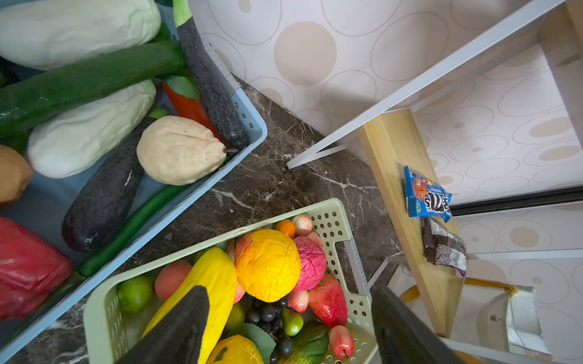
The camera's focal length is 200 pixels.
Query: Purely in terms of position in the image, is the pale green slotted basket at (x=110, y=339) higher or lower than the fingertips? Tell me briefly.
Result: The pale green slotted basket at (x=110, y=339) is lower in the image.
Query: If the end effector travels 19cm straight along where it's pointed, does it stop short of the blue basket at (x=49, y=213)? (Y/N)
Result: N
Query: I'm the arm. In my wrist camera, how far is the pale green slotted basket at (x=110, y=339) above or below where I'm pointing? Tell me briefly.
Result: Around 6.5cm down, I think.
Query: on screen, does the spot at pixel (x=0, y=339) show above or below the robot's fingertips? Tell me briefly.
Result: In the picture, the spot at pixel (x=0, y=339) is below the robot's fingertips.
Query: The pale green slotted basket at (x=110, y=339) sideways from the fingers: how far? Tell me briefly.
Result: Roughly 12.2cm to the left.
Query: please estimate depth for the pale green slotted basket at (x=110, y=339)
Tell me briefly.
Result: 13.9cm or so.
